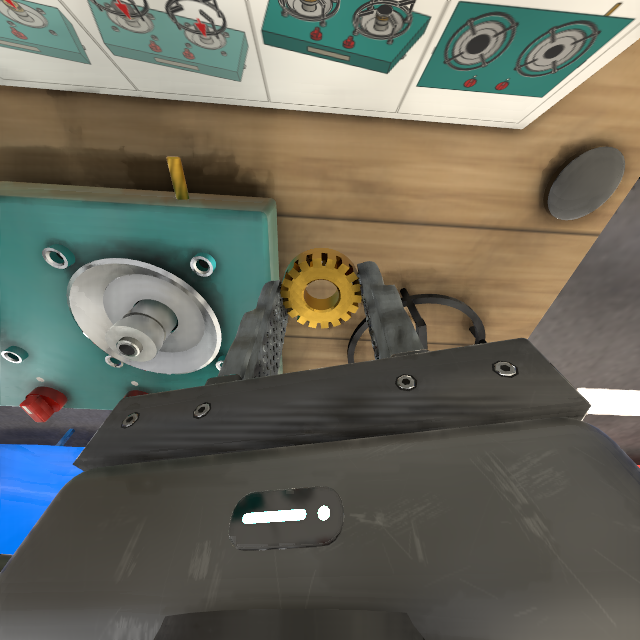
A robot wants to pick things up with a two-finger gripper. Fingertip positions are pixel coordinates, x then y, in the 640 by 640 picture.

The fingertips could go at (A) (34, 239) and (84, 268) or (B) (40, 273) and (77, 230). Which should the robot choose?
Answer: B

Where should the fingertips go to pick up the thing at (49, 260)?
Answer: [[45, 264], [77, 245]]

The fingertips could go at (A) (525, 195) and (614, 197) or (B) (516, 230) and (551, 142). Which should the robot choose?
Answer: A

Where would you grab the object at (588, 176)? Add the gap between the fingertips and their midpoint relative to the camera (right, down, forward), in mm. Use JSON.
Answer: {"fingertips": [[546, 228], [612, 130]], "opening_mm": 83, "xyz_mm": [240, -127, 243]}

